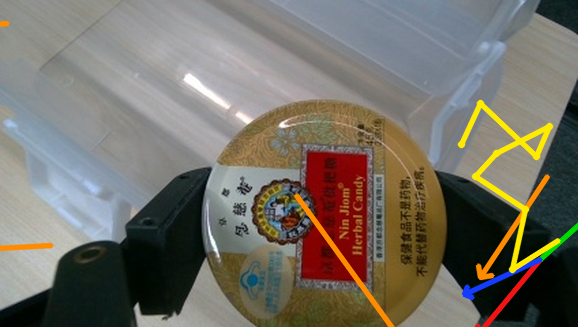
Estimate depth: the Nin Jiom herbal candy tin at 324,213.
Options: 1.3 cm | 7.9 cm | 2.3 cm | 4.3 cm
7.9 cm
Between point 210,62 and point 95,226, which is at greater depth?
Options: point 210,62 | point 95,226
point 210,62
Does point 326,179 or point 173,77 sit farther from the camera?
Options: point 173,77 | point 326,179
point 173,77
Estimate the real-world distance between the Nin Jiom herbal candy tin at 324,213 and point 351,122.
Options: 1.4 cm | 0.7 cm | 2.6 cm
2.6 cm
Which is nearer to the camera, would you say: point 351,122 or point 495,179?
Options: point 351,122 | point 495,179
point 351,122
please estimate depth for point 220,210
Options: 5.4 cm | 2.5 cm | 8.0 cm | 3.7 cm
8.0 cm
